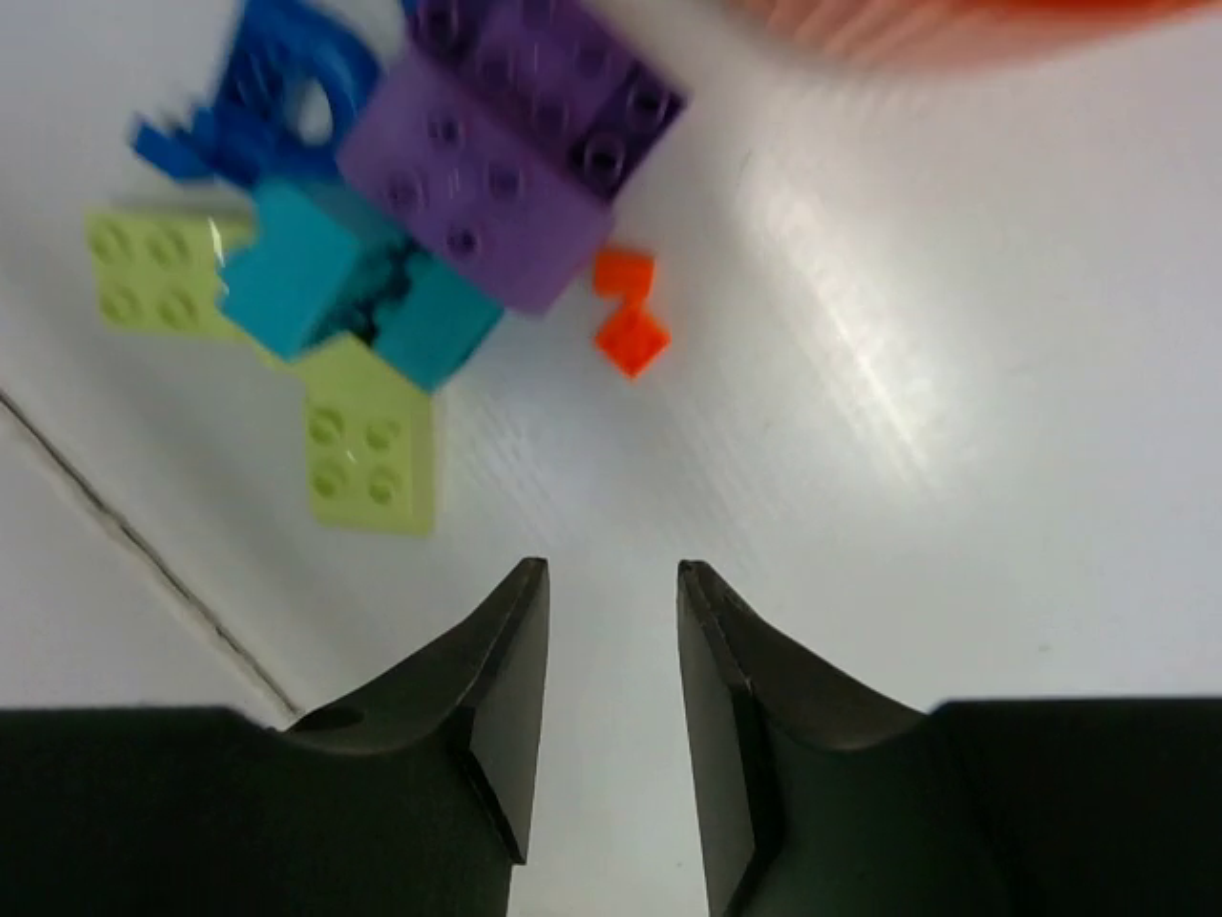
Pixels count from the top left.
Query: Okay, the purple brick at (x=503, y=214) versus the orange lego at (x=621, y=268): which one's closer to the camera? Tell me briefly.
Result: The purple brick, by the look of it.
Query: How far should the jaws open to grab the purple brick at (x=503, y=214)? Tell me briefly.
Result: The purple brick at (x=503, y=214): about 3.1 cm.
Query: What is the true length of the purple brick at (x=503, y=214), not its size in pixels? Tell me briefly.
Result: Best guess, 5.8 cm.
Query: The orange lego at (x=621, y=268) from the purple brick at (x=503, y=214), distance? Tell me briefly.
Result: 4.3 cm or so.
